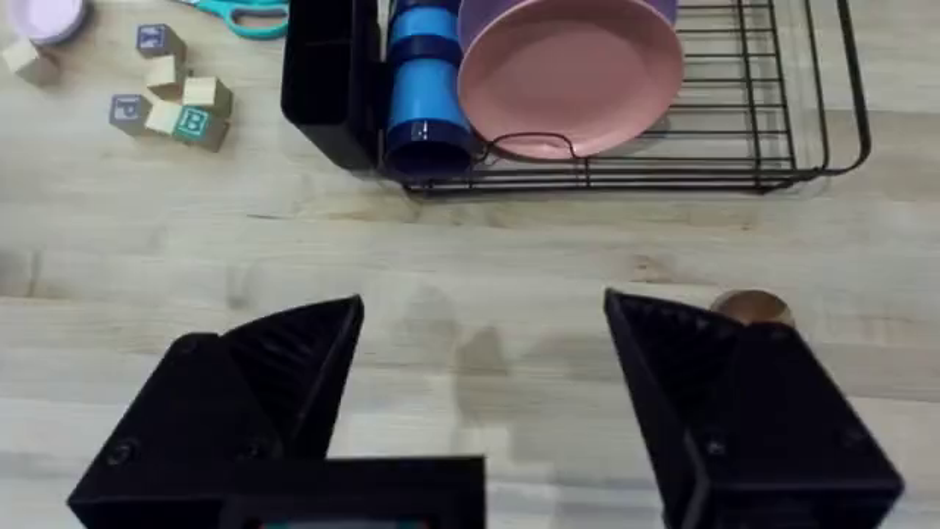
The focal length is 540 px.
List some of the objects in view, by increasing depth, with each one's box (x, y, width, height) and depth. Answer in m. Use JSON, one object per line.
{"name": "blue cup", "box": [385, 0, 89, 179], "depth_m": 0.429}
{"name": "pink plate", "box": [458, 0, 225, 159], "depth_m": 0.435}
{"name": "black plastic container", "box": [281, 0, 105, 170], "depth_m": 0.449}
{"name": "brown round object", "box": [711, 289, 84, 39], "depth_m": 0.466}
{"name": "wooden letter block", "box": [173, 106, 56, 45], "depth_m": 0.508}
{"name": "wooden letter block", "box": [145, 101, 37, 36], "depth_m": 0.512}
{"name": "wooden letter block", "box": [109, 94, 44, 43], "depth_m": 0.512}
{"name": "wooden letter block", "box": [182, 76, 50, 42], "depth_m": 0.516}
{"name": "wooden letter block", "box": [145, 56, 40, 42], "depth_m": 0.521}
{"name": "black wire dish rack", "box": [401, 0, 470, 197], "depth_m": 0.529}
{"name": "wooden letter block", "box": [137, 24, 50, 38], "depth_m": 0.530}
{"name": "wooden letter block", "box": [3, 40, 56, 45], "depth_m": 0.531}

